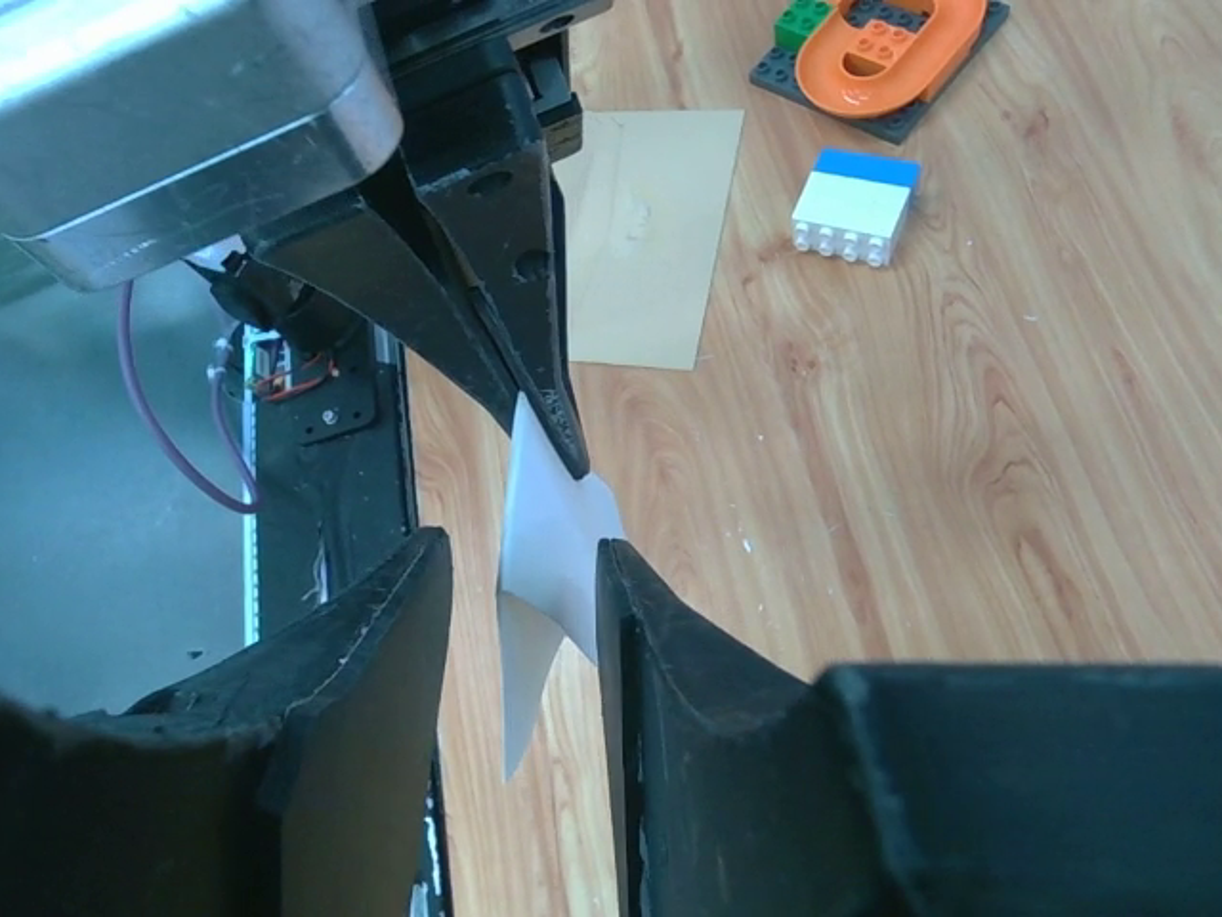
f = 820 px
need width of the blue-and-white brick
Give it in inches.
2.6

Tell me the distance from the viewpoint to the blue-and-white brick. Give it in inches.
20.5

